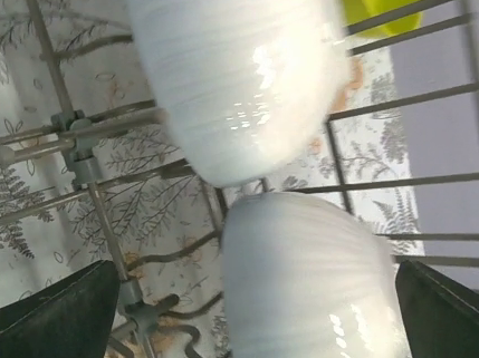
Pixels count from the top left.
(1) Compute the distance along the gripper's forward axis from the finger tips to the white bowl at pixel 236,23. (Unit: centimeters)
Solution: 6.1 cm
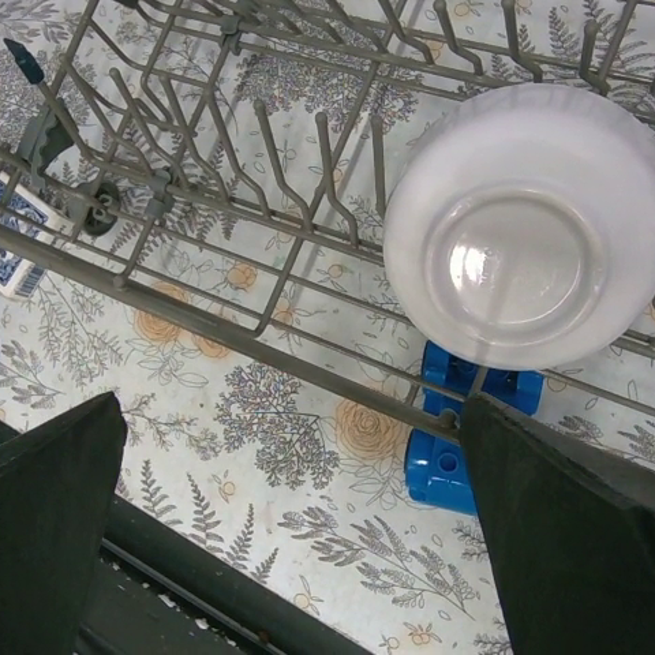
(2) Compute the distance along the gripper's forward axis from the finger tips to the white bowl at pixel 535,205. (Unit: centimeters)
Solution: 7.3 cm
